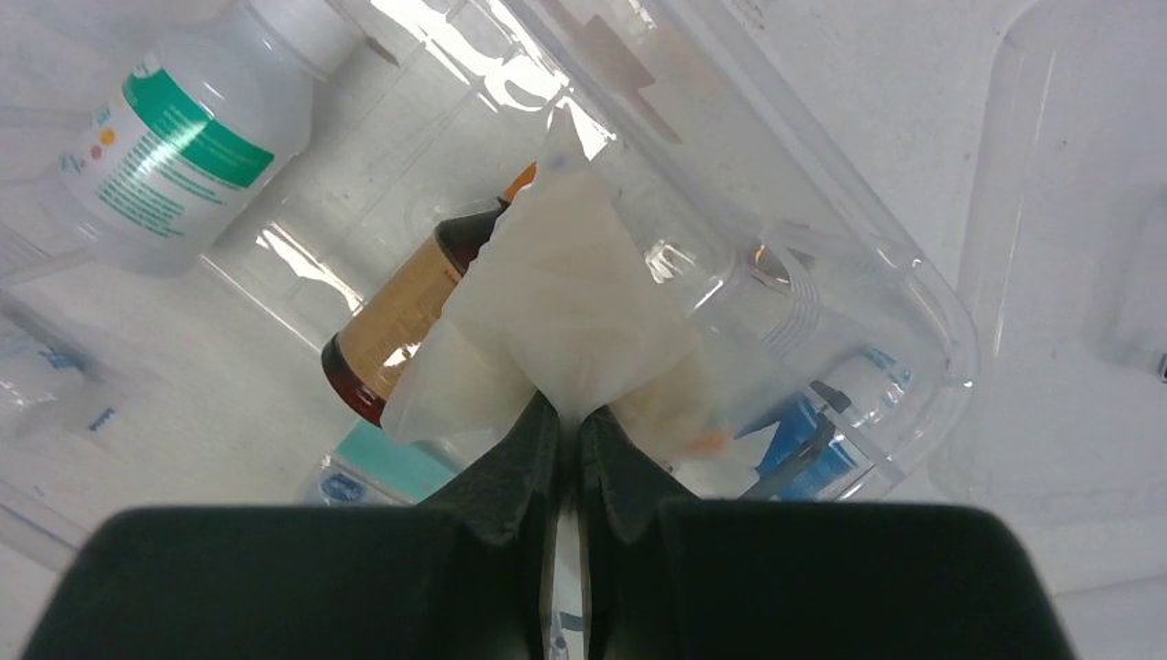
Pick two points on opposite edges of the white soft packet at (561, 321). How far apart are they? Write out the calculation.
Actual size ≈ 6.9 cm
Endpoints: (469, 268), (715, 410)
Size in the image = √((715 − 469)² + (410 − 268)²) = 284 px
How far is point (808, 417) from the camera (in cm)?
24.2
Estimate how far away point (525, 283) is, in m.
0.136
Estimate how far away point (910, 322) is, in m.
0.253
